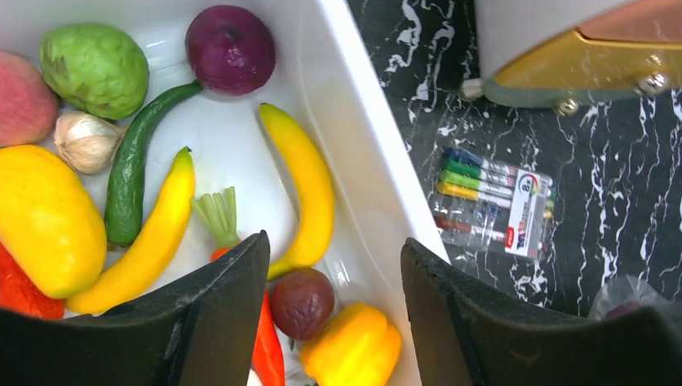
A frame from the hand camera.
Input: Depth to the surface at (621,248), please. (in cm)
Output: 43.8 cm
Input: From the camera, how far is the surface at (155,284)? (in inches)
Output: 12.3 in
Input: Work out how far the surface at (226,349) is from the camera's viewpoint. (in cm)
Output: 9.5 cm
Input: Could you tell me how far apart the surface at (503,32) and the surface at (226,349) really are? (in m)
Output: 0.297 m
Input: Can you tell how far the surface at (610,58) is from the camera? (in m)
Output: 0.248 m
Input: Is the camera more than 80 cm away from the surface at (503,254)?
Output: no
